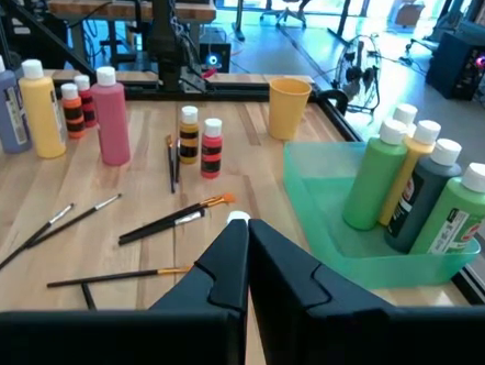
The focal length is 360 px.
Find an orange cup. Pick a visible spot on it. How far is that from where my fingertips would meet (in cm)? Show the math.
Where the fingertips would meet: pixel (252, 236), depth ≈ 10.9 cm
Orange cup: pixel (288, 104), depth ≈ 67.4 cm
Forward = object depth - fingertip depth = 67.4 - 10.9 = 56.5 cm
Right of the fingertips ≈ 12.2 cm
Down from the fingertips ≈ -15.3 cm
Straight-line distance = √(forward² + right² + down²) = √(56.5² + 12.2² + (-15.3)²) = 59.8 cm
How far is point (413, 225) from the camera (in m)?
0.457
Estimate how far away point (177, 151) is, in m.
0.659
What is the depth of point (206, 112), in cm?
80.2
